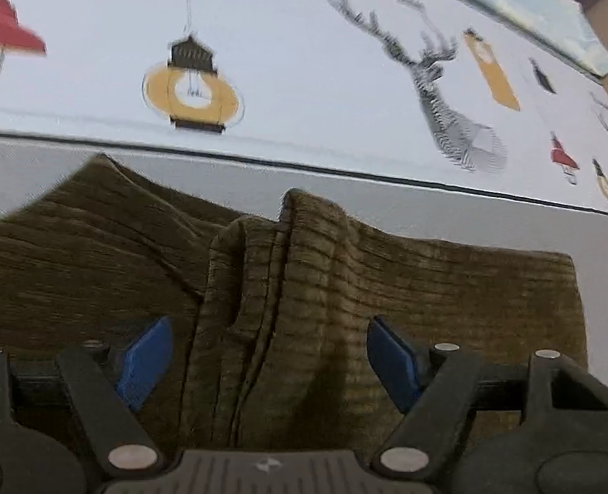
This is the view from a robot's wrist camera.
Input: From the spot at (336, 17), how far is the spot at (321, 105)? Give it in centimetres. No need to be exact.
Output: 12
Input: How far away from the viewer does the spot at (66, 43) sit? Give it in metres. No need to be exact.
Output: 0.23
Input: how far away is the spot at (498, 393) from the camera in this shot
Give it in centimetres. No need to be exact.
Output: 9
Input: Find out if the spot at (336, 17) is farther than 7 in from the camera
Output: yes
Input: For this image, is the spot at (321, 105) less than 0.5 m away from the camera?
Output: yes
